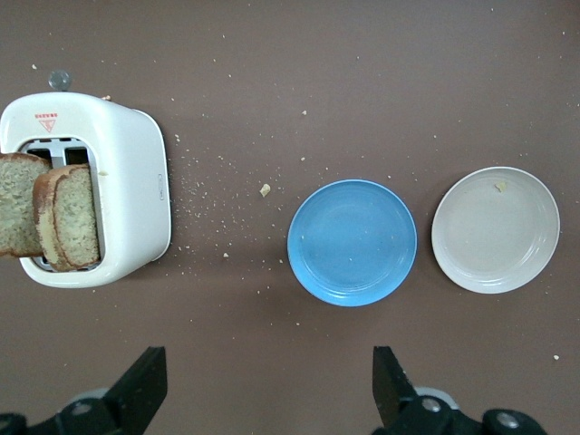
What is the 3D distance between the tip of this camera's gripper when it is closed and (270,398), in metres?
0.495

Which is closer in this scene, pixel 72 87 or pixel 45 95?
pixel 45 95

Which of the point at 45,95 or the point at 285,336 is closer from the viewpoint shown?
the point at 45,95

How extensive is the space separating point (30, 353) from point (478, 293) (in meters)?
0.752

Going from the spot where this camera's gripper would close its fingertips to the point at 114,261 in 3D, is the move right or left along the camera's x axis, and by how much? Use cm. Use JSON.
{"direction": "left", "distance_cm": 19.4}

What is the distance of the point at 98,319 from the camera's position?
57.6 cm

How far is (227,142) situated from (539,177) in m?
0.489

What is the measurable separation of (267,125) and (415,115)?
8.89 inches

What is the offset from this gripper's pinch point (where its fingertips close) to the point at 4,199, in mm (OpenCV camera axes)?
(-270, -83, 174)

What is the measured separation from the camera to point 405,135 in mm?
538

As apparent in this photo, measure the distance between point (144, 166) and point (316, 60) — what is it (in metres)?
0.293

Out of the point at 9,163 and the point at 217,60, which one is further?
the point at 217,60

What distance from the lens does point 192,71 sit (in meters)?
0.524

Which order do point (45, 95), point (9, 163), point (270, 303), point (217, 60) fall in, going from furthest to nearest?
point (270, 303), point (217, 60), point (45, 95), point (9, 163)

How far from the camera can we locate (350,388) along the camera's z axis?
0.594 meters

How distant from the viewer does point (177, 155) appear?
0.541 meters

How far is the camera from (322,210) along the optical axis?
0.544 meters

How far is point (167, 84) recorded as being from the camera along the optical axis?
52.7 centimetres

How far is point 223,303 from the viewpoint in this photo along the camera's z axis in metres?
0.573

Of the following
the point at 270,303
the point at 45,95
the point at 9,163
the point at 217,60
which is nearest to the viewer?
the point at 9,163

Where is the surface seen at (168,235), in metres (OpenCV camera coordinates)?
(-0.190, 0.021, 0.533)

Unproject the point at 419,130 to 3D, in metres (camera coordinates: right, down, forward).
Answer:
(0.193, -0.140, 0.537)

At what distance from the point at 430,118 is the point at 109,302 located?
1.937 feet

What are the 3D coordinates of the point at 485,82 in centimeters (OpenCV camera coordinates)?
(29.1, -21.0, 52.8)

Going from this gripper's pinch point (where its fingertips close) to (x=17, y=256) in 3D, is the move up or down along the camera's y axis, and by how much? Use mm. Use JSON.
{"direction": "up", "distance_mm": 27}

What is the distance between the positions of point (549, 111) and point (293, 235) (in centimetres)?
43.6

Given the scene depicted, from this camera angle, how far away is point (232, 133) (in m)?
0.537
